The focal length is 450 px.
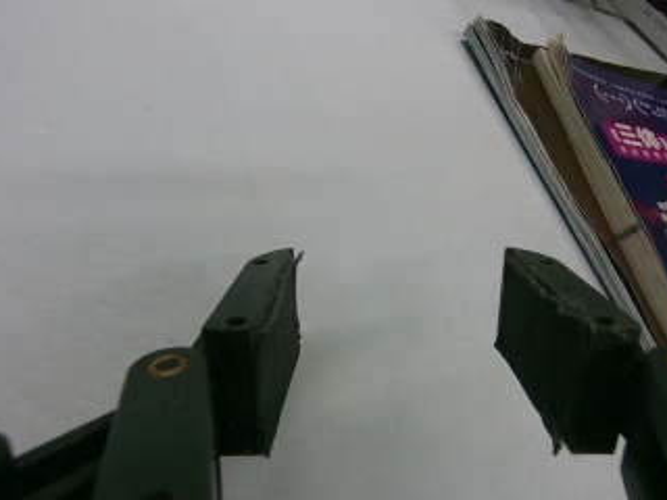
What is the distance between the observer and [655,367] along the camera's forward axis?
0.201 feet

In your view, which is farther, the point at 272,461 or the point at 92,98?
the point at 92,98

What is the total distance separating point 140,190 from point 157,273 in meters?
0.029

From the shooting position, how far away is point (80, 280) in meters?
0.119

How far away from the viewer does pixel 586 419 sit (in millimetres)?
70

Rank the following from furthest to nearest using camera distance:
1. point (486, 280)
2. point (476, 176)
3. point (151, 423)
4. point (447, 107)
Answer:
point (447, 107) > point (476, 176) > point (486, 280) > point (151, 423)

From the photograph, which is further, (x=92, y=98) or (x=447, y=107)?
(x=447, y=107)

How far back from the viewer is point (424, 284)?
15.4 cm

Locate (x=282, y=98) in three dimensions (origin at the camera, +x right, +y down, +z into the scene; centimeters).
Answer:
(-2.0, -6.0, 18.1)

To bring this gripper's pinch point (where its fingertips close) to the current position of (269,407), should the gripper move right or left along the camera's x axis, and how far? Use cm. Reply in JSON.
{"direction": "left", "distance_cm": 2.8}

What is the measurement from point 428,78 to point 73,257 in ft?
0.584

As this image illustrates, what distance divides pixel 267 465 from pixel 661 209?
0.210 metres

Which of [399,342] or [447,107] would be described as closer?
[399,342]

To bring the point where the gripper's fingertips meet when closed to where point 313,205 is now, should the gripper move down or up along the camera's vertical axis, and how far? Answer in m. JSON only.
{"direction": "up", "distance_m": 0.023}

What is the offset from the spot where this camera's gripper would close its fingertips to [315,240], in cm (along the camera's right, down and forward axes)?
(-2.3, -1.1, 3.7)

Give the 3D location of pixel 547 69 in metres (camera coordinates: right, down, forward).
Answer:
(0.120, -0.101, 0.245)

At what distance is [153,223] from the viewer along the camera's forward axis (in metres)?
0.134

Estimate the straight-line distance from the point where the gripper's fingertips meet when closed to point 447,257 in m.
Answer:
0.057

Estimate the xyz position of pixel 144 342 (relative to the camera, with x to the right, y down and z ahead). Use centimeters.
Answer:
(-4.7, 2.3, 11.6)

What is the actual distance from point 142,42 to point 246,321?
147mm

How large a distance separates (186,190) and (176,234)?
1.7cm

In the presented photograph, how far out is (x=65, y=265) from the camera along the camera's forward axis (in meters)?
0.120

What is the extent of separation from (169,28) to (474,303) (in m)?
0.158

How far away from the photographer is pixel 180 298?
0.409 feet

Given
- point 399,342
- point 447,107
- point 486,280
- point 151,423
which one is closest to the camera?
point 151,423

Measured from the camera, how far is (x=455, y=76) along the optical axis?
235 millimetres

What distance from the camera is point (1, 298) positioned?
0.365ft
